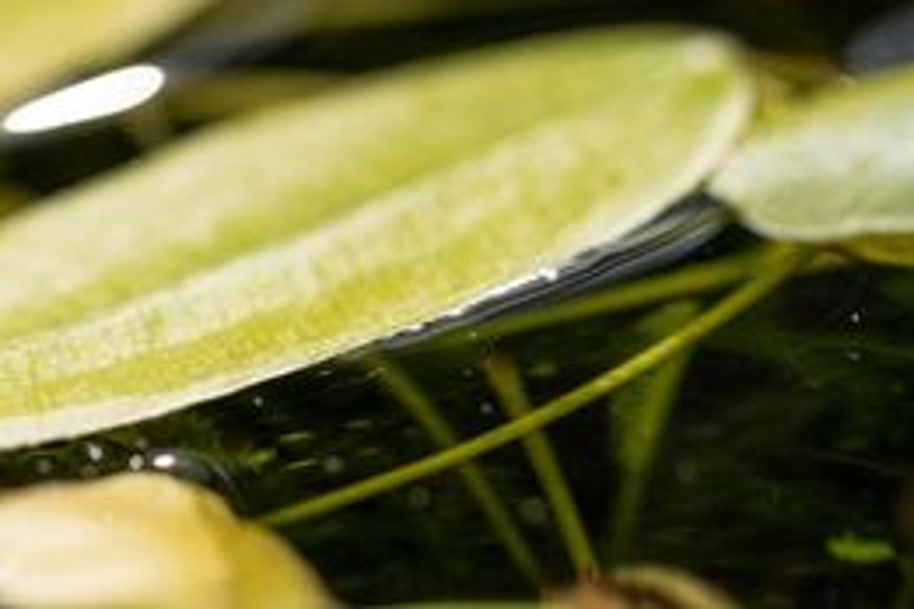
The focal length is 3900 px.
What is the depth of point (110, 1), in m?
0.170
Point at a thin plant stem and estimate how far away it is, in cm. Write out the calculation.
Position in the image: (558, 404)
Endpoints: (264, 523), (810, 257)
Apparent size = sqrt((810 - 264)**2 + (523 - 257)**2) = 607 px
Physical size ~ 2.2 cm
Distance from the camera = focal length * physical size / apparent size = 3900 * 2.2 / 607 = 14.1 cm
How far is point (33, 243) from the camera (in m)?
0.145
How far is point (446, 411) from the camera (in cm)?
13.5
